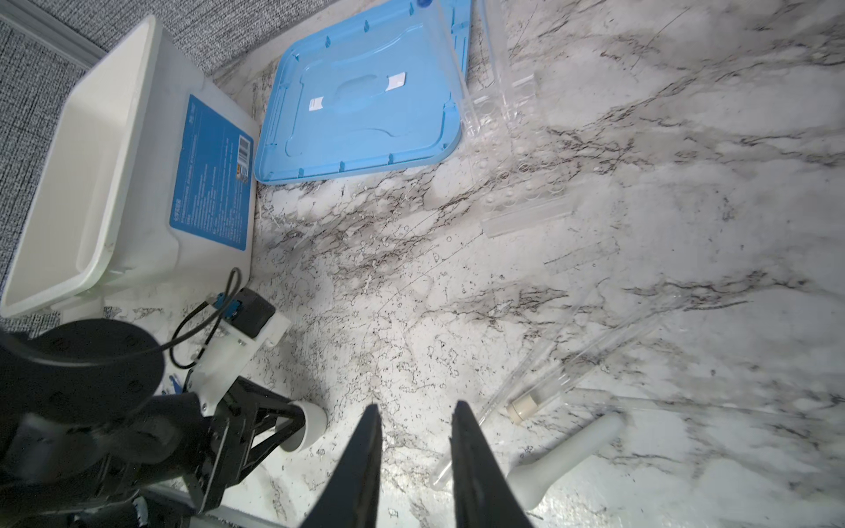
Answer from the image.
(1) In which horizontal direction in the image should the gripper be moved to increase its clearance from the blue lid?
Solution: right
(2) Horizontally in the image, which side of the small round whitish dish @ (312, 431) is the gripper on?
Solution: right
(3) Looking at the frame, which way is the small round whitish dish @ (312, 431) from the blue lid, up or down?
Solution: down
